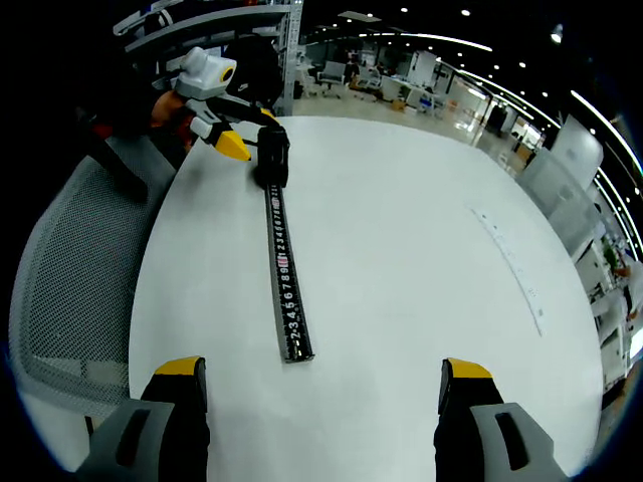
**For this image, determine the depth of the point at (423, 240). (Unit: centimetres) Return JSON.**
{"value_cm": 28.3}

**Is it the case that the point at (347, 99) lies farther from the camera than the point at (292, 249)? Return JSON.**
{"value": true}

**does the point at (230, 194) sit further than 44cm away from the lens
Return JSON.**
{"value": false}

**From where this photo was taken, how far away is the point at (461, 374), in centimetres? Return JSON.**
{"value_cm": 7.9}

**Find the distance between the point at (292, 249) and the point at (347, 99). (Unit: centimetres) Return JSON.**
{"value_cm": 427.6}

**What margin of depth does the point at (467, 241) have over the point at (309, 327), in centimetres? Return JSON.**
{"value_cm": 10.5}

**I want to know how far the point at (461, 374) is from the point at (309, 327). (Unit: centimetres) Return JSON.**
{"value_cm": 14.2}

